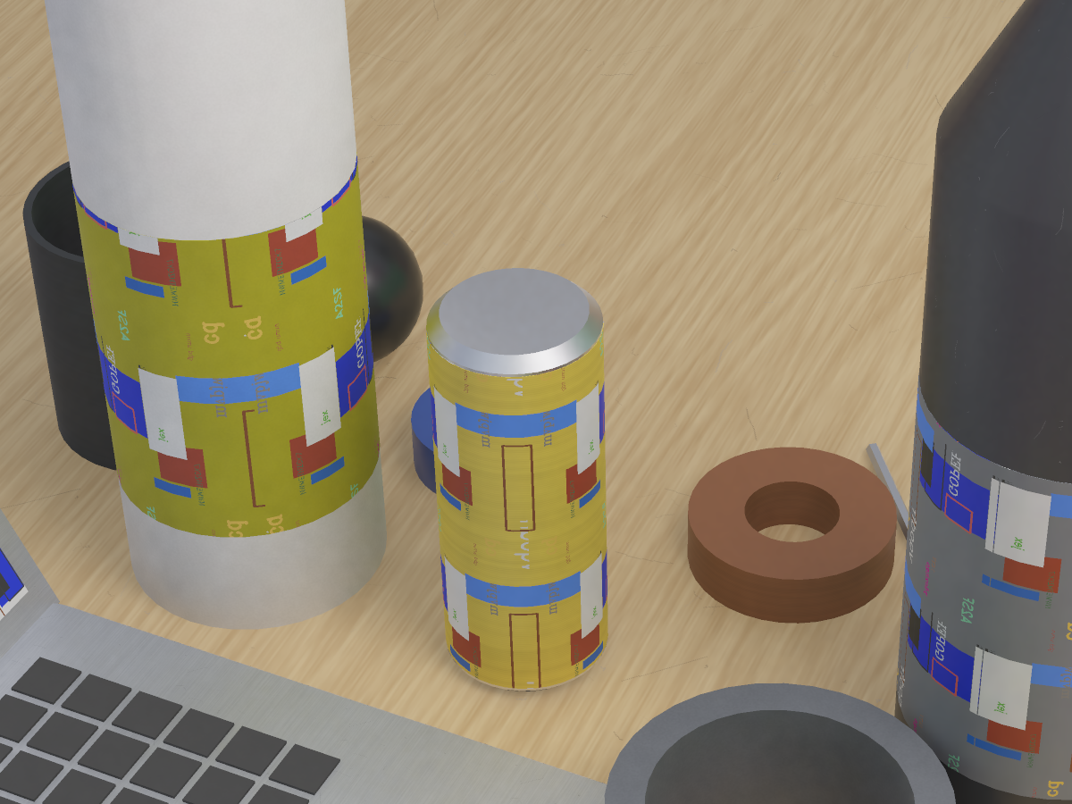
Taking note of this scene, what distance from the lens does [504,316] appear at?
2.649ft

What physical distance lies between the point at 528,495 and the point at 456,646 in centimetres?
7.7

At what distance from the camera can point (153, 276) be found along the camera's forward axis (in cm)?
81.8

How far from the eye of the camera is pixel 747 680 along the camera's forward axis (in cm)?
87.4

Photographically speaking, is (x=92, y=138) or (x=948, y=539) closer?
(x=948, y=539)

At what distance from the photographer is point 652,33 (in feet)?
3.967

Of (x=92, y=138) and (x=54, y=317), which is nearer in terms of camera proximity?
(x=92, y=138)

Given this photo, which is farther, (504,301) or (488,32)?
(488,32)

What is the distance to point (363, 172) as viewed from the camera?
112.3 cm

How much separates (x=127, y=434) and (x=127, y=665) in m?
0.074

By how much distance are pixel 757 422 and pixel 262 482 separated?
0.206 m

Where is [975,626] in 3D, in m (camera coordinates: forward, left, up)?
(0.748, -0.121, -0.062)

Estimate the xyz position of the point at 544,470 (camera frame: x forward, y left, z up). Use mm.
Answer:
(814, -3, -20)

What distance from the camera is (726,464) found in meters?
0.932

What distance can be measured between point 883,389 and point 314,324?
252mm

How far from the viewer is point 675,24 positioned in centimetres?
121.5

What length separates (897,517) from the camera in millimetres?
933
